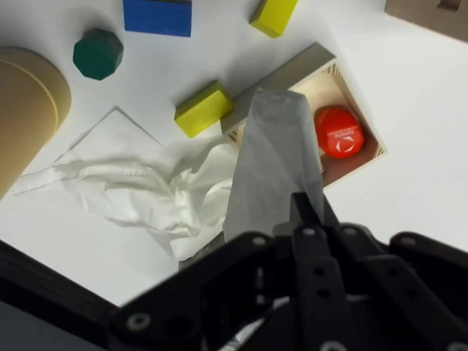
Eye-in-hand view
Input: Is the yellow block seen at x=207, y=106 more than 0.023 m wide, edge to edge? True or false?
Output: true
Input: How much length does the yellow block seen at x=207, y=106 have in m?
Output: It measures roughly 0.062 m.
Input: what is distance between the white napkin seen at x=160, y=193 and the yellow block seen at x=207, y=106
I need it in m.
Output: I'd say 0.109 m.
